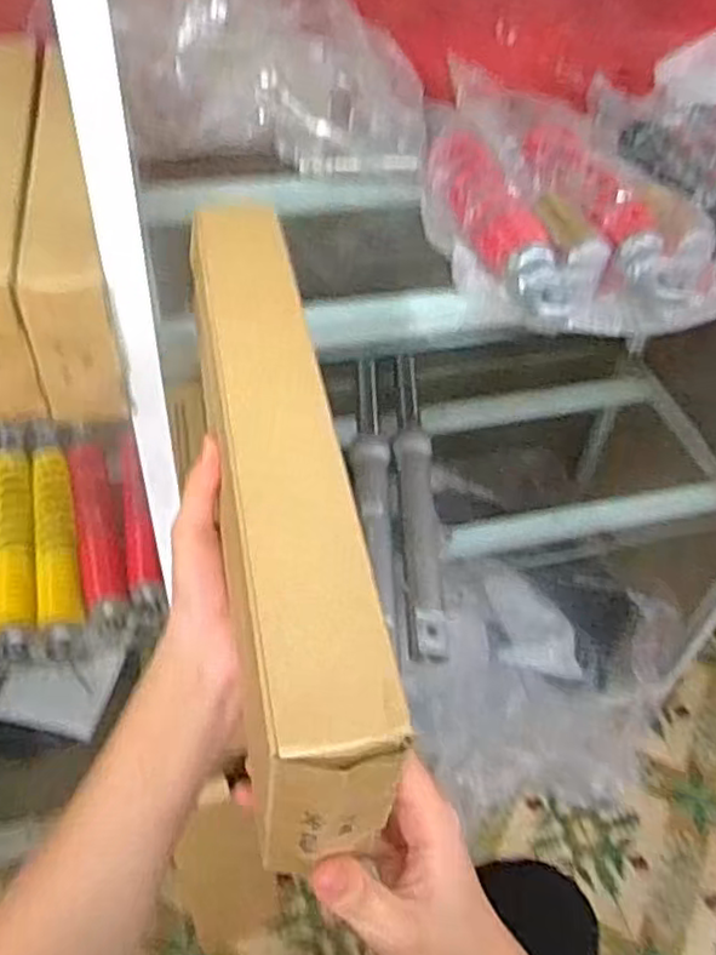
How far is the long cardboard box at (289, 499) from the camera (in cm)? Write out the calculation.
Opposite edges: (264, 209), (342, 853)
Physical span ≈ 33.9 cm
Span in the image = √((342 − 264)² + (853 − 209)²) = 649 px
Focal length ≈ 790 px
Distance = focal length × physical span ÷ span in the image = 790 × 33.9 ÷ 649 = 41.3 cm
